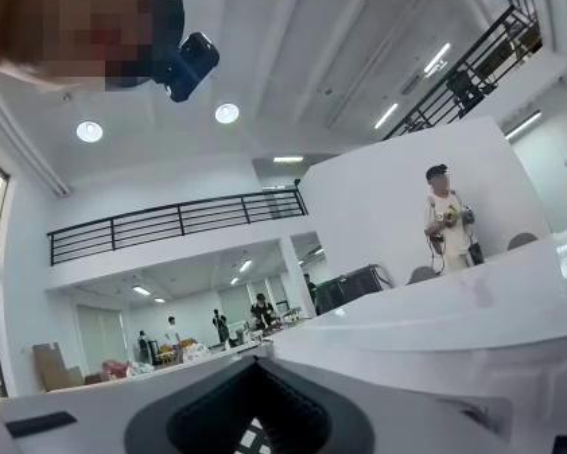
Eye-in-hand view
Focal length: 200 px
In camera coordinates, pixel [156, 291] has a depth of 504.0cm.
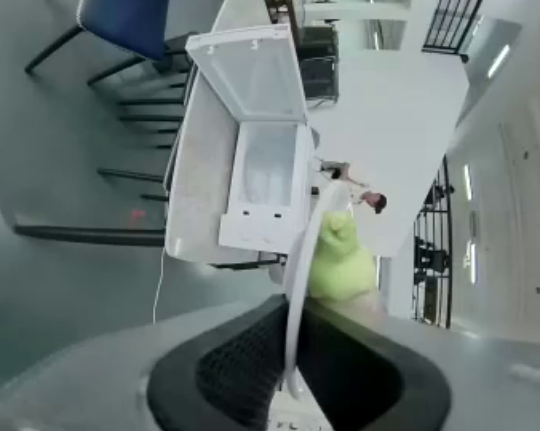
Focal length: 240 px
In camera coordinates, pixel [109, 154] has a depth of 108.4cm.
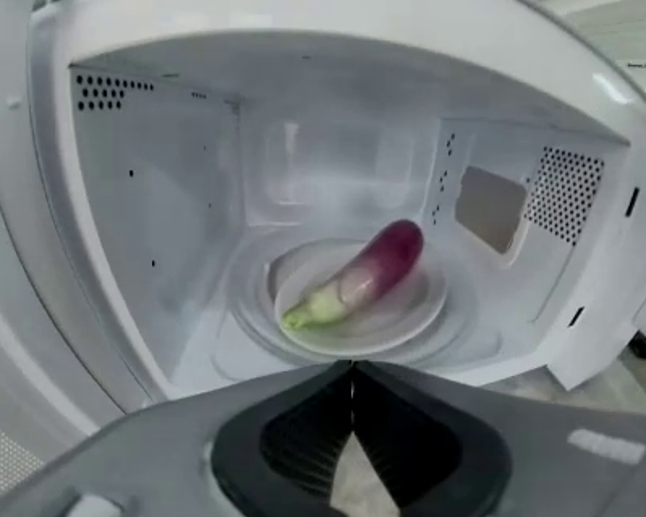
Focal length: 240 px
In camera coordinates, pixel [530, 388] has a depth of 16.7cm.
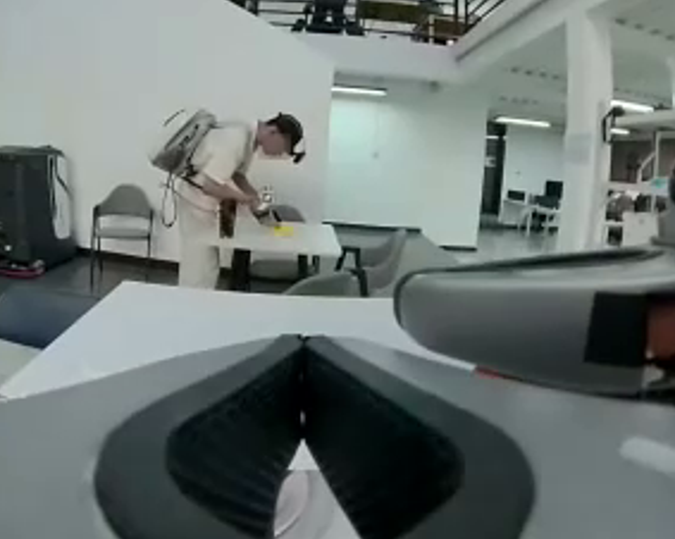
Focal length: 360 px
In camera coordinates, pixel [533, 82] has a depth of 394.9cm.
